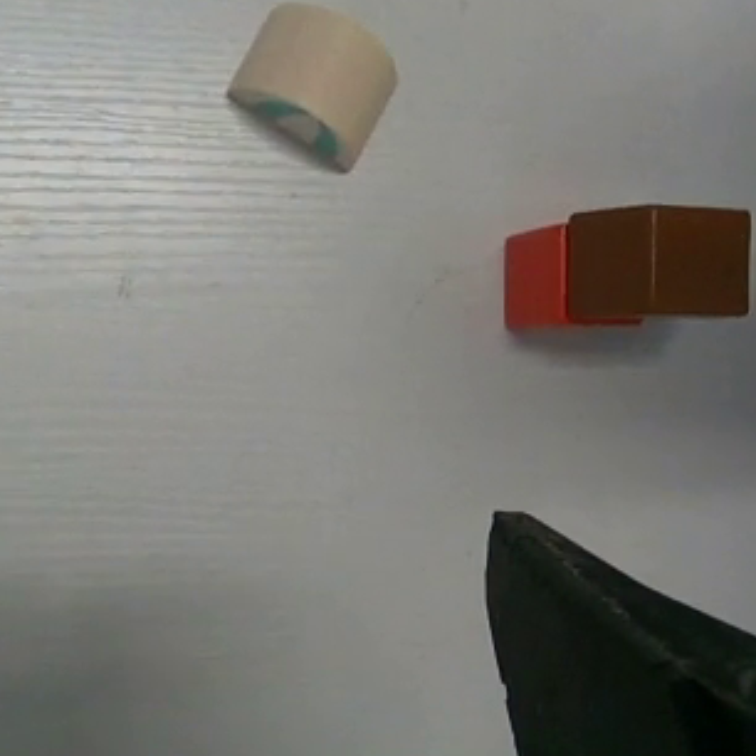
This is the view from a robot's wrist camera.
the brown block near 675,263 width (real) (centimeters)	2.9
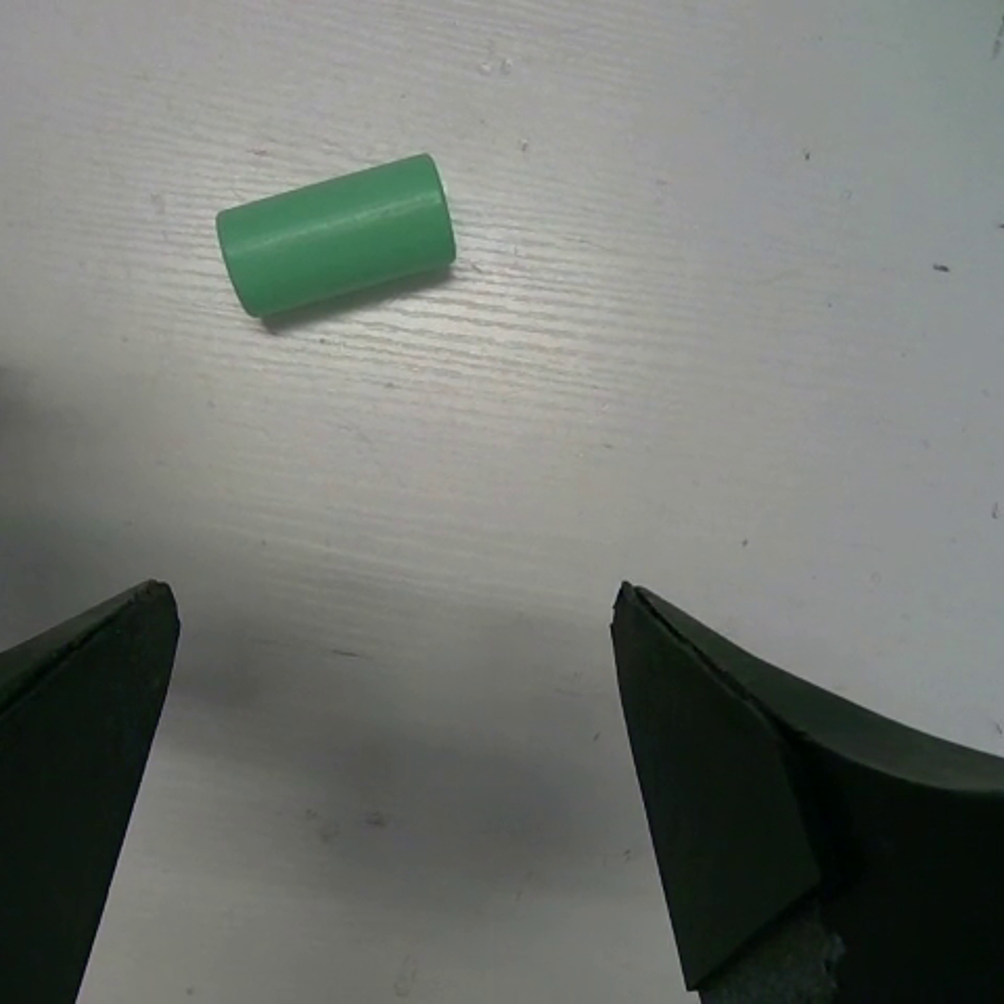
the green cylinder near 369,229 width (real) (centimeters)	2.9
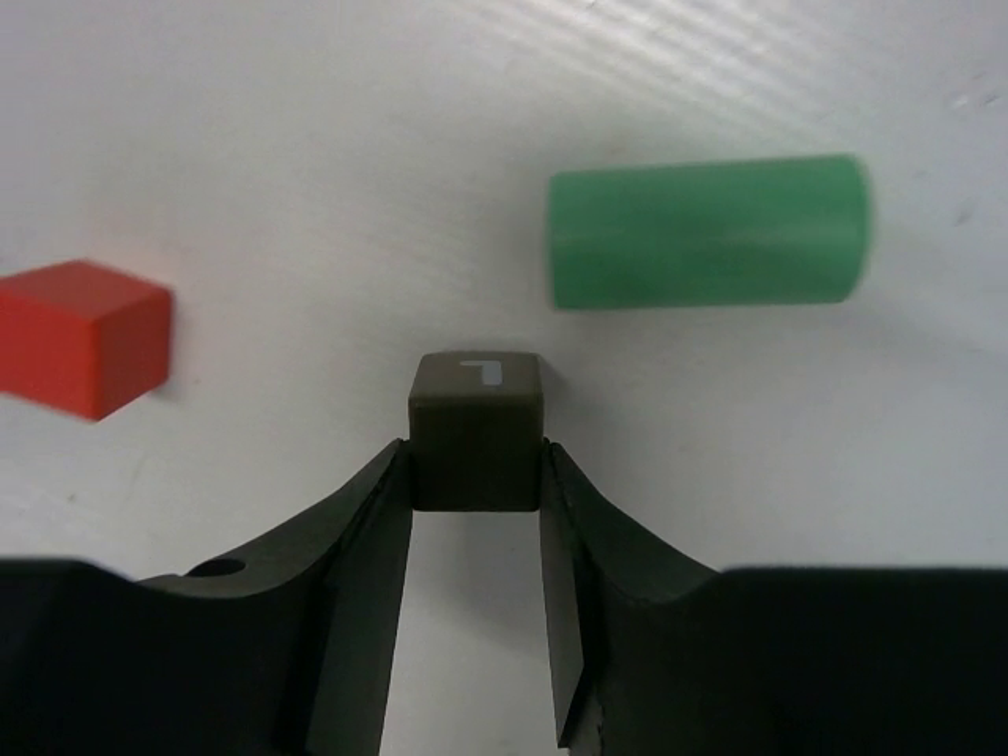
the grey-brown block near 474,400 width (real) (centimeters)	2.9
